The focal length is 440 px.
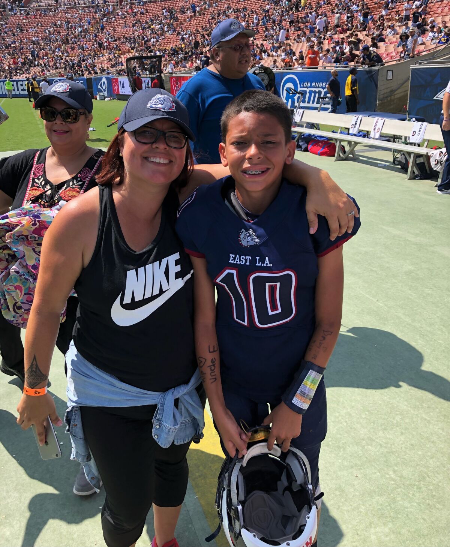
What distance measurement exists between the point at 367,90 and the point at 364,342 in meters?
14.7

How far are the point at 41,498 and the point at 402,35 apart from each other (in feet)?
71.2

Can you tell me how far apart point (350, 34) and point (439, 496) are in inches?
976

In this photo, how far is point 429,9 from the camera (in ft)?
66.5

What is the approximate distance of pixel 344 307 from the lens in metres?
4.01

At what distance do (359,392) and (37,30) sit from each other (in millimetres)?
64921

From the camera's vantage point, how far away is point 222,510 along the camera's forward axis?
60.1 inches

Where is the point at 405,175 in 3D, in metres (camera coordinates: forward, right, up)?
(8.31, 3.43, 1.86)

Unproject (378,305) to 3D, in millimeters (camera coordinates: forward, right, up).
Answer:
(4016, 1413, -297)

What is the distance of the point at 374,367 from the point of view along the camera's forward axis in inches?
126

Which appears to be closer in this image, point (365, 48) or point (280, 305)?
point (280, 305)

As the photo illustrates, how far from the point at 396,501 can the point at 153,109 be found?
2.14m

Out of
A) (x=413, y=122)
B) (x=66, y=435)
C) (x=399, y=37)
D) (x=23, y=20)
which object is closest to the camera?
(x=66, y=435)

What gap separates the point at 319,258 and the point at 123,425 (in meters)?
0.97

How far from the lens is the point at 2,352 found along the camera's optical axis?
268cm

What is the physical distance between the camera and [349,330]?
3670 mm

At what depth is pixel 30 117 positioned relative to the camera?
2033 cm

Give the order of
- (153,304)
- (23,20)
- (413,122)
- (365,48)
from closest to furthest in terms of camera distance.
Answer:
(153,304) → (413,122) → (365,48) → (23,20)

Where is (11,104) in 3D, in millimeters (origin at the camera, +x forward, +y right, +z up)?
(28109, -13728, 10867)

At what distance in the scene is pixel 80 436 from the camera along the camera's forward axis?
1667 millimetres

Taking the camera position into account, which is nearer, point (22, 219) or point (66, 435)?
point (22, 219)

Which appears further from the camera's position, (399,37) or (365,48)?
(399,37)

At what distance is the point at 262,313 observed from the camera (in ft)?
5.31
